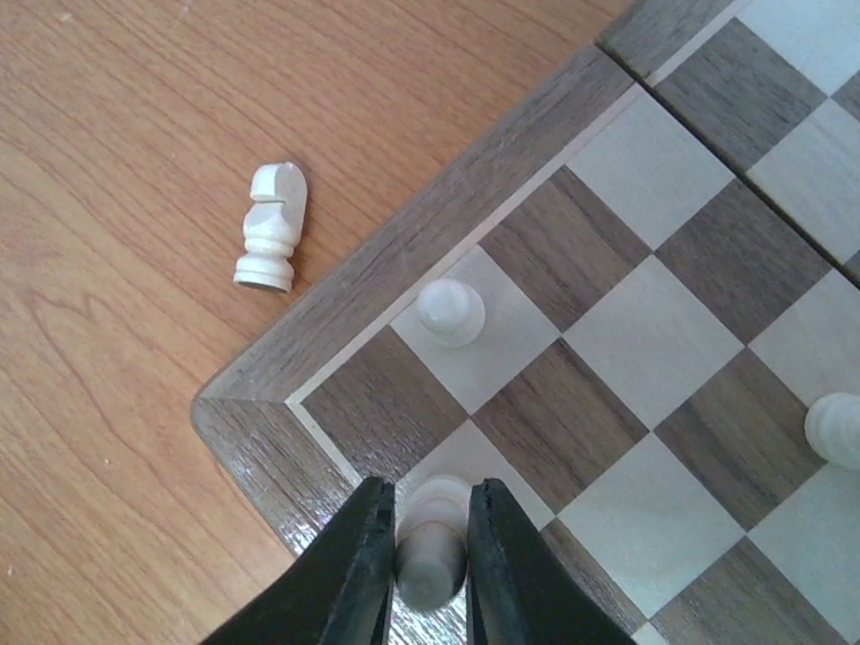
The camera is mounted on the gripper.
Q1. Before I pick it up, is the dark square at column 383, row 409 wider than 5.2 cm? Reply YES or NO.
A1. NO

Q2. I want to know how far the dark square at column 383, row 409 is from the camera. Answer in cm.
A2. 13.1 cm from the camera.

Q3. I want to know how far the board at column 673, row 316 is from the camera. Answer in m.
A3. Approximately 0.125 m.

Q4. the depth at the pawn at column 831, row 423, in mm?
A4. That's 112 mm.

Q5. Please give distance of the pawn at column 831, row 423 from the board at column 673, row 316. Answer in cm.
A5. Roughly 3.9 cm.

